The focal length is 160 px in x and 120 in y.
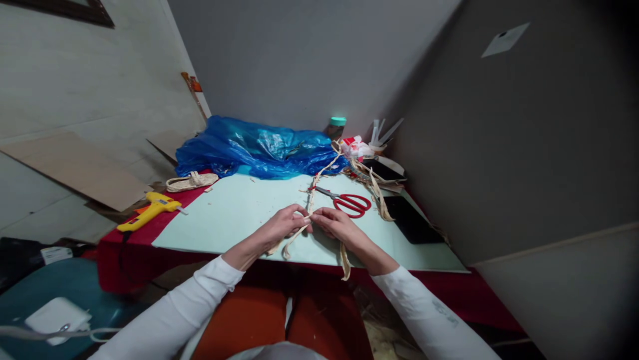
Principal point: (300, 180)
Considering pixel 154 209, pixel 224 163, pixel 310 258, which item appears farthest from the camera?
pixel 224 163

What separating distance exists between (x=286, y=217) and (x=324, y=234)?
99mm

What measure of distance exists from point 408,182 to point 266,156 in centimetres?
48.3

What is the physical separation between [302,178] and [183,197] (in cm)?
33.6

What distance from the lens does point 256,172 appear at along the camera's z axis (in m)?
0.514

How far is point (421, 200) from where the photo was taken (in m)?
0.429

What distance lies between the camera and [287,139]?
22.34 inches

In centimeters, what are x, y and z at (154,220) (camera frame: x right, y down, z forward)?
(-31.9, 11.7, 34.0)

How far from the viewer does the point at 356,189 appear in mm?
464

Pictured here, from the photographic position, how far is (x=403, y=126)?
0.588 meters

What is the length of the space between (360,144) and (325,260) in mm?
508

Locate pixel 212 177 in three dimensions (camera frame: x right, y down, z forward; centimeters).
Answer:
(-26.9, -1.3, 47.2)

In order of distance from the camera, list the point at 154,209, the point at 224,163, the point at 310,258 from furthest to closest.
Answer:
the point at 224,163 → the point at 154,209 → the point at 310,258

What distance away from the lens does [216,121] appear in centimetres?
60.5

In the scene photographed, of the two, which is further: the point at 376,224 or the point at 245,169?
the point at 245,169

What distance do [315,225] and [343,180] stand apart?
235 mm

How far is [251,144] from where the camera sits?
55.0 centimetres

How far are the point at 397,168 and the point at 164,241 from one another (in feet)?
2.193

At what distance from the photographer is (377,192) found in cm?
42.8

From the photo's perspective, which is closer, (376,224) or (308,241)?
(308,241)

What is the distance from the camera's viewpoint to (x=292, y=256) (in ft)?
0.932

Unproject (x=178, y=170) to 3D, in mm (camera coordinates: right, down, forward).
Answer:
(-355, -37, 453)

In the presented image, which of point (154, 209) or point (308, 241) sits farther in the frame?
point (154, 209)
